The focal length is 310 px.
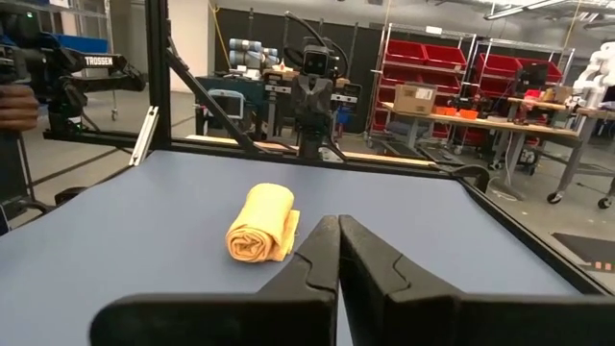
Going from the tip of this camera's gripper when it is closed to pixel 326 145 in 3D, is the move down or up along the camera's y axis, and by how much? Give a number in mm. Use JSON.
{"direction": "up", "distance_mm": 89}

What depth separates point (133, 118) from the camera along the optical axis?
3347mm

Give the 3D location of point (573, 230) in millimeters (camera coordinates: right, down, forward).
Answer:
(2166, 454, 2514)

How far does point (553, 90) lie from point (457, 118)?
4.276 feet

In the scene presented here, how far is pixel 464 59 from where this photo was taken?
3.921m

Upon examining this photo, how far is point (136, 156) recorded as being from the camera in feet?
2.116

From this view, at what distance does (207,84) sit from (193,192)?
7.283 feet

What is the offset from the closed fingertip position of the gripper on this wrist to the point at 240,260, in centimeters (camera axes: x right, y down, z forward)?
(-9.4, 8.7, 27.2)

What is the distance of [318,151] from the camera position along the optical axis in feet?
2.504

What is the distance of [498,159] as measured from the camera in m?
3.662

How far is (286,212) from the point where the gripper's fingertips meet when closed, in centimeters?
33.4

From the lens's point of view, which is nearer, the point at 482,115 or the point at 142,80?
the point at 142,80

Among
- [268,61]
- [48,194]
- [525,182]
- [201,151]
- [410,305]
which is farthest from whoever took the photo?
[525,182]

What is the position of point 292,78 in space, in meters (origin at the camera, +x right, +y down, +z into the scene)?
(-0.030, -0.183, 0.589)

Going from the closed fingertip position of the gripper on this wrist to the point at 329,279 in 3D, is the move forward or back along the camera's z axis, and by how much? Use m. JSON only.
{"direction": "back", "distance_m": 0.046}

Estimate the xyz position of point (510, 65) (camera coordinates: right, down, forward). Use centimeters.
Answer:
(259.5, -139.5, 394.4)

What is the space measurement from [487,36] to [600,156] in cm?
200.9

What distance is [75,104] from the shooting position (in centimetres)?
70.6

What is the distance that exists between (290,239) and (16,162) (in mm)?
2359

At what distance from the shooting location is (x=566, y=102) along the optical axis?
276.6 centimetres

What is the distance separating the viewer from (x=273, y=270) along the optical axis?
1.222ft

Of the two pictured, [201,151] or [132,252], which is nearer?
[132,252]

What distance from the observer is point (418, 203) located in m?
0.606

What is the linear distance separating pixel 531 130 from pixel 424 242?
3.036 meters

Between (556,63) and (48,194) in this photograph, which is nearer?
(48,194)

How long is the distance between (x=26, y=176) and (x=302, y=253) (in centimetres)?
276.4

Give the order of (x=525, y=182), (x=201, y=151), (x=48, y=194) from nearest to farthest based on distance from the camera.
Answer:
(x=201, y=151) < (x=48, y=194) < (x=525, y=182)
